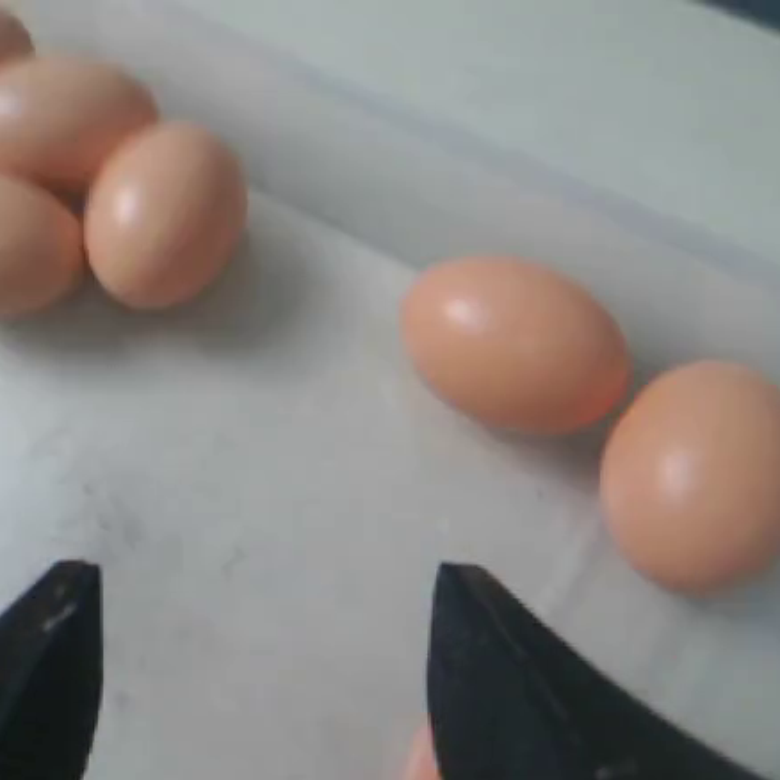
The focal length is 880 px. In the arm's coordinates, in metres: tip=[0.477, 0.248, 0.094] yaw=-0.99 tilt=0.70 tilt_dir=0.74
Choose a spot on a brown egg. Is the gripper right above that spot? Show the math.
Brown egg: pixel (707, 455)
Going straight down, the gripper lands at: (319, 658)
Error right in the image ≈ 0.085 m
Error up in the image ≈ 0.041 m
Image right, in the arm's axes = (cos(yaw), sin(yaw)) = (cos(-0.99), sin(-0.99)) = (0.549, -0.836)
Image up, in the arm's axes = (-sin(yaw), cos(yaw)) = (0.836, 0.549)
Move = error right × image right + error up × image up = 0.085 × (0.549, -0.836) + 0.041 × (0.836, 0.549) = (0.081, -0.049) m
Goal = tip + move = (0.477, 0.248) + (0.081, -0.049) = (0.558, 0.199) m
Distance to move = √(0.081² + (-0.049)²) = 0.095 m
Lined up (within 0.02 m)? 0.095 ≥ 0.02, so no
